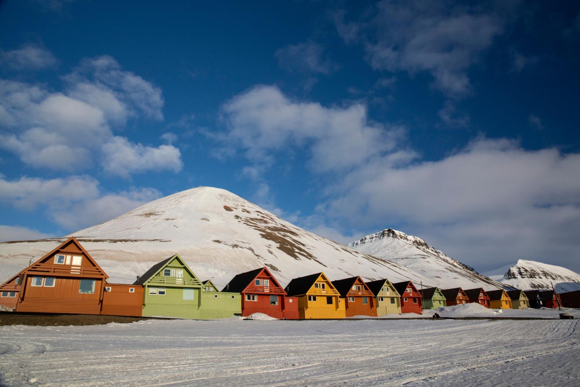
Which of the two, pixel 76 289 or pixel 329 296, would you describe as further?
pixel 329 296

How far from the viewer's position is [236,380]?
9773mm

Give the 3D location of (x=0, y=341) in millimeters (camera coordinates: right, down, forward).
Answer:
(-13956, 7110, 17672)

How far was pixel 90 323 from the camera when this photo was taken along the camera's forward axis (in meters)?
29.7

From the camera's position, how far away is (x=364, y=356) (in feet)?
46.0

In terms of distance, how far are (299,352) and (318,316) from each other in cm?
4925

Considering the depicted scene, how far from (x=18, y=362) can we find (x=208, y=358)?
6.06 meters

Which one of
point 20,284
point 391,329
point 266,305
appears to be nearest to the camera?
point 391,329

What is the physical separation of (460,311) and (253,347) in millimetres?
46468

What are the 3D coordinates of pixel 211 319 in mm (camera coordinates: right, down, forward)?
(-10035, 16176, 46938)

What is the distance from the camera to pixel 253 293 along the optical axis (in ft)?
193

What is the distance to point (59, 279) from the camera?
43469 mm

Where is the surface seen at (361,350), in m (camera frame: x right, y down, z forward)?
(3.13, 6.81, 15.94)

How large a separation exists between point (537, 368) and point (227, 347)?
1201cm

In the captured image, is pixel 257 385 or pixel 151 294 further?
pixel 151 294

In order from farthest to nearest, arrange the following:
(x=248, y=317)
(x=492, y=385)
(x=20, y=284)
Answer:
(x=248, y=317)
(x=20, y=284)
(x=492, y=385)

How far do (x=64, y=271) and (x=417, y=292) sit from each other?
66.0 meters

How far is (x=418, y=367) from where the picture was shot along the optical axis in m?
11.4

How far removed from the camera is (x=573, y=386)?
28.4 ft

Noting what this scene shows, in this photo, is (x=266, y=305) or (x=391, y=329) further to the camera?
(x=266, y=305)

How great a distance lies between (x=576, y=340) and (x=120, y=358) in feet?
68.3

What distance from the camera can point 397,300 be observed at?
2916 inches

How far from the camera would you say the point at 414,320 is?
4116 centimetres
